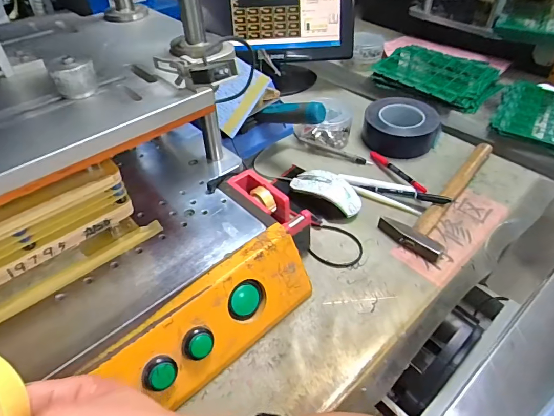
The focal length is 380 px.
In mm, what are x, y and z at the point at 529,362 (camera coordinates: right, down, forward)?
(362, 222, 539)

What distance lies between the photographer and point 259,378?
410mm

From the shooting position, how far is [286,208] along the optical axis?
0.506 meters

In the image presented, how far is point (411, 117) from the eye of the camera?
2.250 ft

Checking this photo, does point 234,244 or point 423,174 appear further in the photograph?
point 423,174

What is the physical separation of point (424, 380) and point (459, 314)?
0.118m

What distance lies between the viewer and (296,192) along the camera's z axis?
60.5cm

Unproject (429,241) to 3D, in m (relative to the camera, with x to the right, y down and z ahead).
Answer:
(0.212, 0.046, 0.521)

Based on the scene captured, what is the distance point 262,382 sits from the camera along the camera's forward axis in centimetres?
40.7

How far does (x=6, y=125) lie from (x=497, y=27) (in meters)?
0.977

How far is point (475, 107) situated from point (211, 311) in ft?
2.310

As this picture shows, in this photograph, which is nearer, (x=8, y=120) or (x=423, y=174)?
(x=8, y=120)

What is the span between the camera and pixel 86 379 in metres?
0.232

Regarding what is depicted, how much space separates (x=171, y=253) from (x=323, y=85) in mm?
648

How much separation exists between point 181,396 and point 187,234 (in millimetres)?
173

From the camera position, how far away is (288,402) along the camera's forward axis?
39.4cm

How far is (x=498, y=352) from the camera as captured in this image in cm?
54.3

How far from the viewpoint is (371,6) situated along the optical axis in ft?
4.377

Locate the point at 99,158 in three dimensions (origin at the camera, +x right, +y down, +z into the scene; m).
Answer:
(-0.153, -0.043, 0.325)

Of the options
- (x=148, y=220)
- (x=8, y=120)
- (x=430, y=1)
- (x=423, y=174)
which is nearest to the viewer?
(x=8, y=120)

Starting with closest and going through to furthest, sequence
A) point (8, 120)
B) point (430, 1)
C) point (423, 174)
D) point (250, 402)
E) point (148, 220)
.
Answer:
1. point (8, 120)
2. point (250, 402)
3. point (148, 220)
4. point (423, 174)
5. point (430, 1)

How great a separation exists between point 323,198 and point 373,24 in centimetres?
104.8
